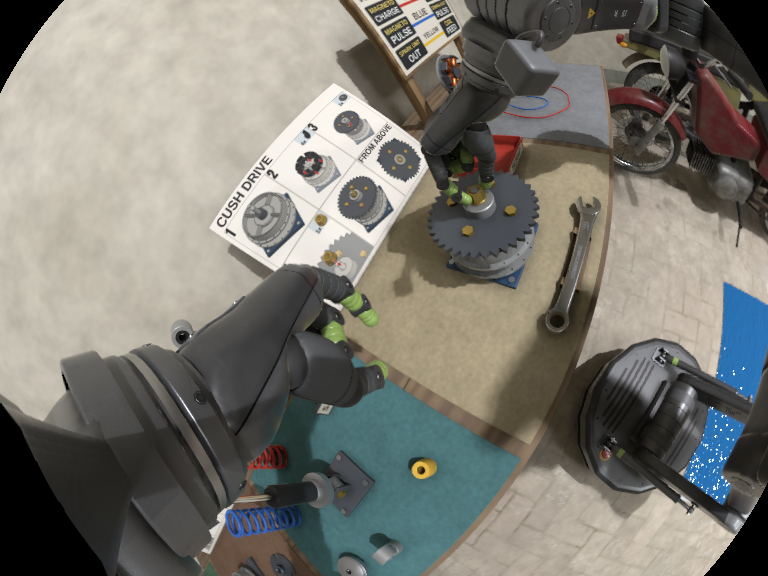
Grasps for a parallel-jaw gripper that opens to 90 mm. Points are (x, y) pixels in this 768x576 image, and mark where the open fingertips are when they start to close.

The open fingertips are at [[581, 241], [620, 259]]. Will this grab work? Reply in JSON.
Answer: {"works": false, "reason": "finger_hits_object"}

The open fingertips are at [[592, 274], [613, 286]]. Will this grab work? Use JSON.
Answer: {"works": false, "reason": "misses"}

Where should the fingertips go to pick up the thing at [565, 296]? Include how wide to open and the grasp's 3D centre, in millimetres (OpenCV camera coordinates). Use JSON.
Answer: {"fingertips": [[564, 257], [590, 264]], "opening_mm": 41, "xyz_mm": [274, -38, 295]}

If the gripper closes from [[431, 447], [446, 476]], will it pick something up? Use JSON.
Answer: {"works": false, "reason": "slips"}

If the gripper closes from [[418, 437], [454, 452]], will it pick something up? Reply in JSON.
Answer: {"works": false, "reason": "misses"}

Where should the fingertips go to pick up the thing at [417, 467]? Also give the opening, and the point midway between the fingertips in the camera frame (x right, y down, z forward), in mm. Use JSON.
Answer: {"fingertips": [[419, 453], [434, 482]], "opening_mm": 47, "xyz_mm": [57, 238, 284]}

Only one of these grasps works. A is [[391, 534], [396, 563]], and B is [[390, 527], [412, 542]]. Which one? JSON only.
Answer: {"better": "A", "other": "misses"}

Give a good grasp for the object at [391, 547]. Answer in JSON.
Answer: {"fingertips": [[381, 540], [402, 558]]}

